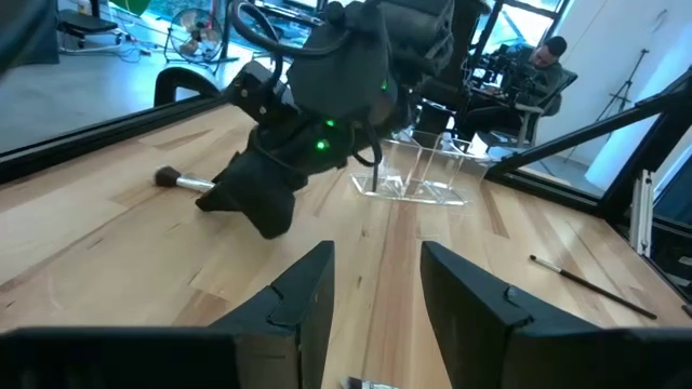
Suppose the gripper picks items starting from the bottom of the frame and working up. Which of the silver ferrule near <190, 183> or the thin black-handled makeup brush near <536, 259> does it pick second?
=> the silver ferrule
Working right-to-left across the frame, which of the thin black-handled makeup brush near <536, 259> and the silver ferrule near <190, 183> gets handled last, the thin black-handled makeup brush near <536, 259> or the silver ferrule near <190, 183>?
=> the silver ferrule
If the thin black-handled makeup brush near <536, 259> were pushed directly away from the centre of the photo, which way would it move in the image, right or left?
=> right
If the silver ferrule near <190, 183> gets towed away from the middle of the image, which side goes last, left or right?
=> right
